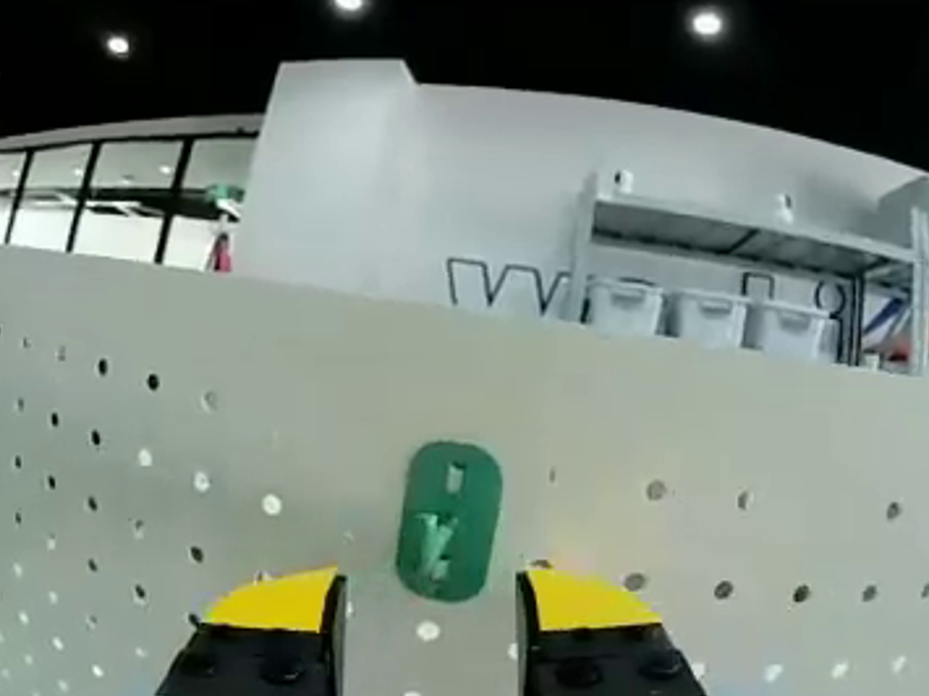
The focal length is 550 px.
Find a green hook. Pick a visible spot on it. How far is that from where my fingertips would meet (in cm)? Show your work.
Where the fingertips would meet: pixel (476, 543), depth ≈ 12.8 cm
Green hook: pixel (448, 519), depth ≈ 13.9 cm
Forward = object depth − fingertip depth = 13.9 − 12.8 = 1.1 cm
Right of the fingertips ≈ -0.6 cm
Down from the fingertips ≈ -0.2 cm
Total distance = √(forward² + right² + down²) = √(1.1² + (-0.6)² + (-0.2)²) = 1.3 cm
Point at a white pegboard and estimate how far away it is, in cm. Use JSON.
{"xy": [56, 430], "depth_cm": 17.5}
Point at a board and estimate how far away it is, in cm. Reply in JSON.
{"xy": [788, 482], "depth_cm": 12.1}
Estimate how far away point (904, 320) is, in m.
2.029
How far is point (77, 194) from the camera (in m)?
3.843
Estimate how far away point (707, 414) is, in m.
0.128
